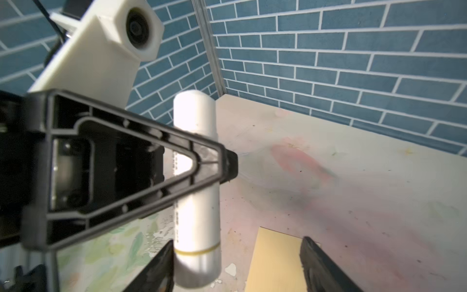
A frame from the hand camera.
Does the white glue stick @ x=197, y=240 lie left or right of the jaws?

left

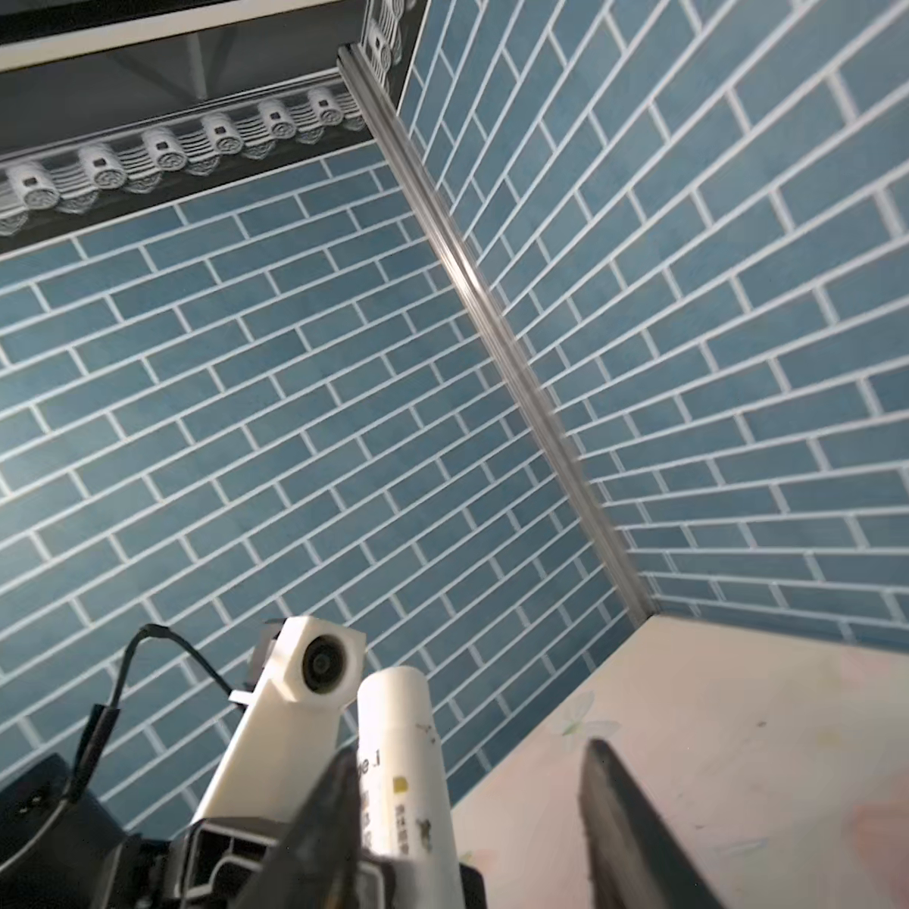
Does the white glue stick @ x=400, y=749 lie left or right of the jaws?

left

